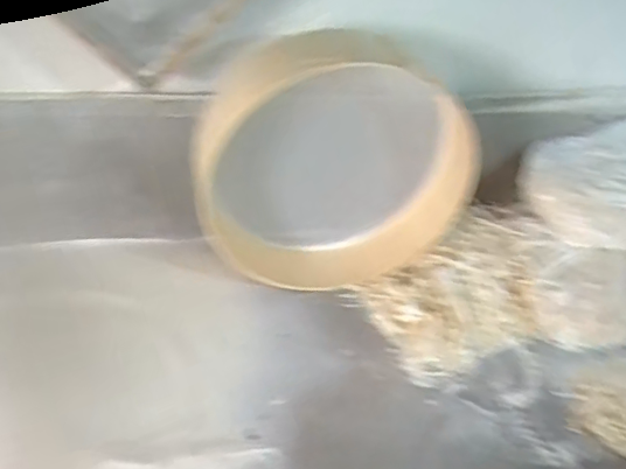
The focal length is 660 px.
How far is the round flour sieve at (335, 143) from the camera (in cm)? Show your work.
Endpoints: (190, 159), (480, 159)
Actual size ≈ 33.3 cm
Size in pixels = 480 - 190 = 290 px
Depth = focal length * actual size / size in pixels = 660 * 33.3 / 290 = 75.8 cm
